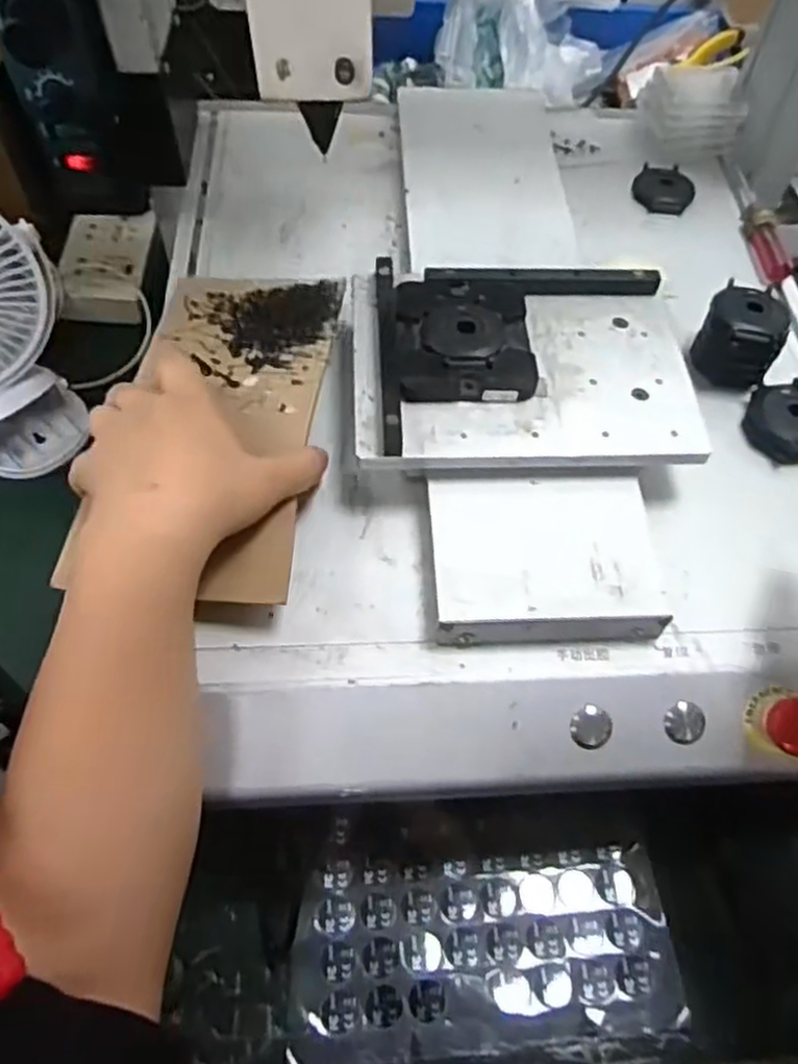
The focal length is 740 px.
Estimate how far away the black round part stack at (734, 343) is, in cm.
48.7
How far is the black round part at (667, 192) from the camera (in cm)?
60.0
